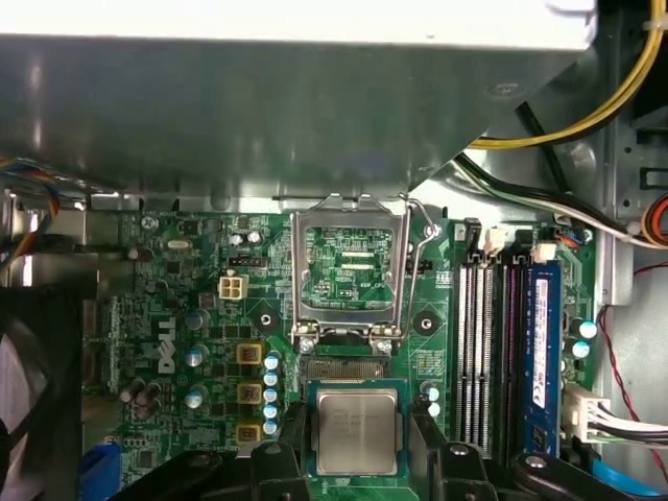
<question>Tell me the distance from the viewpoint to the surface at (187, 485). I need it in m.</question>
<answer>0.090 meters</answer>
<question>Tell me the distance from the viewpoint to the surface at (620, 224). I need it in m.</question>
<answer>0.183 meters</answer>
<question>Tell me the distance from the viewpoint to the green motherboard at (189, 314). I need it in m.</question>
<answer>0.192 meters</answer>
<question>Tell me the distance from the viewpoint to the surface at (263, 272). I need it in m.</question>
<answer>0.192 meters</answer>
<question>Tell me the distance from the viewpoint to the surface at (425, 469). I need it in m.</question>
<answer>0.112 meters</answer>
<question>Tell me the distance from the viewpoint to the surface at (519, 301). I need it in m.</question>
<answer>0.185 meters</answer>
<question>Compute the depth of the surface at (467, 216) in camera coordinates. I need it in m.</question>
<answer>0.201 meters</answer>
